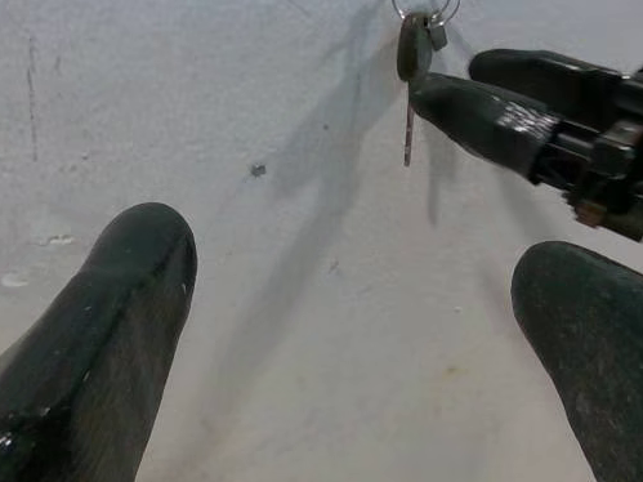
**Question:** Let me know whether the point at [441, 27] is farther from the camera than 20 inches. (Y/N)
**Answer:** N.

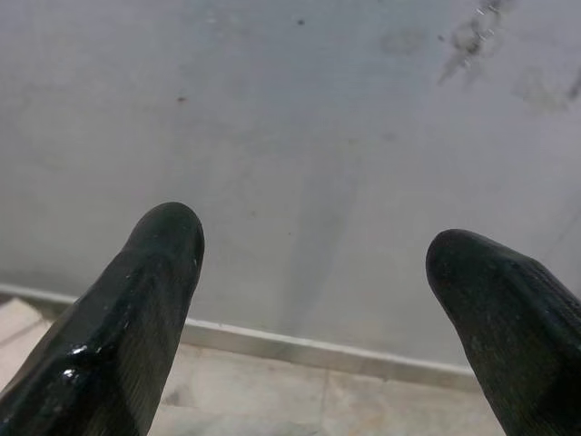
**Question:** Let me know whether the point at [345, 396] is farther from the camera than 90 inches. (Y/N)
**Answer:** N.

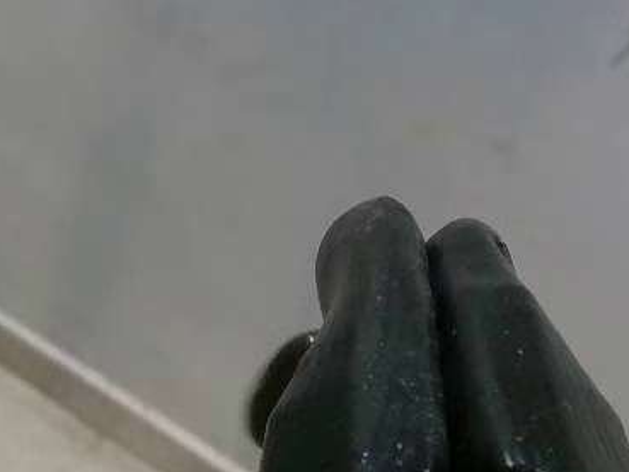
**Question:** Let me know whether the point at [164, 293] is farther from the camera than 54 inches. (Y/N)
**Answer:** N.

